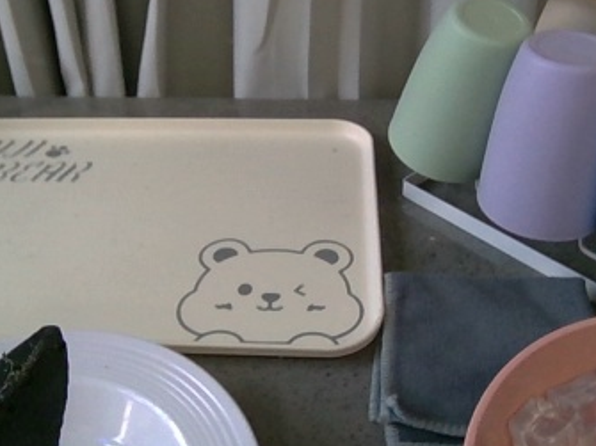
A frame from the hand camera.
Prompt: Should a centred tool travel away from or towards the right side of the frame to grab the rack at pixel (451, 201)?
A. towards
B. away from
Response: A

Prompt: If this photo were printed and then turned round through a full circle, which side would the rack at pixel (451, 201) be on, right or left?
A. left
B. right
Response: B

